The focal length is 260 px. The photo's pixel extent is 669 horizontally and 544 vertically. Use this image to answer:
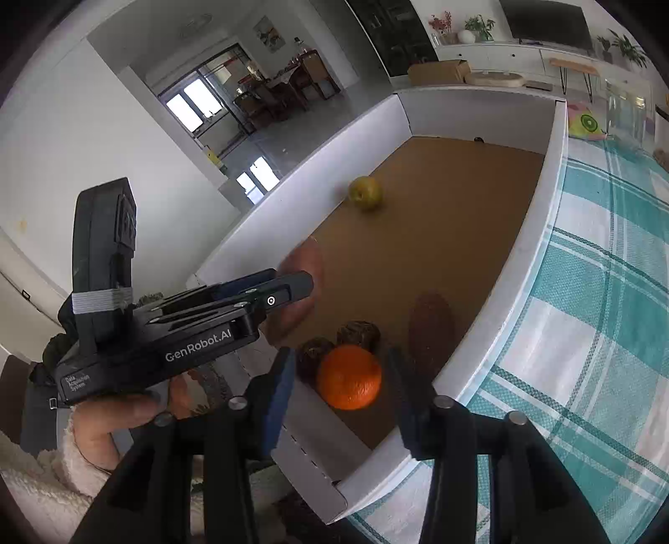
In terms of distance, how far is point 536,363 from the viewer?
0.523 feet

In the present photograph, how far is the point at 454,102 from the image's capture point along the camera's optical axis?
0.300 meters

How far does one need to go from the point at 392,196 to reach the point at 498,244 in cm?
16.7

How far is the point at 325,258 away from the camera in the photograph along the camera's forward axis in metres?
0.334

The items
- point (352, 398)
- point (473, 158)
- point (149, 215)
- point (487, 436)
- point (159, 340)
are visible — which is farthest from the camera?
point (149, 215)

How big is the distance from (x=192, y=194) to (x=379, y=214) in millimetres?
1778

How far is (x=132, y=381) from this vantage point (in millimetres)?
77

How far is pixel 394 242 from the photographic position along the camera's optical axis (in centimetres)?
29.5

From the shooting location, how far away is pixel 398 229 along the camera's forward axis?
0.304m

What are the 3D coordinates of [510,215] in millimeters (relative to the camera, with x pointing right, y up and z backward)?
(195, 82, -237)

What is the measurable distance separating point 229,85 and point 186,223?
4105mm

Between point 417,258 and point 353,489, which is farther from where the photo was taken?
point 417,258

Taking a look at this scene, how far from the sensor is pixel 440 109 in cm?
33.0

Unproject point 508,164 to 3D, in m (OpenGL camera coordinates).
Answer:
(0.242, 0.175, -0.276)

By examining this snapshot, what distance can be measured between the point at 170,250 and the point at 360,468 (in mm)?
2057

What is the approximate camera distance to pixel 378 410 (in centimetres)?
20.1

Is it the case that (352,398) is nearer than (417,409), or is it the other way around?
(417,409)

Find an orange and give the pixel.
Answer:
(349,377)

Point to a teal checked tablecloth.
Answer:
[606, 293]
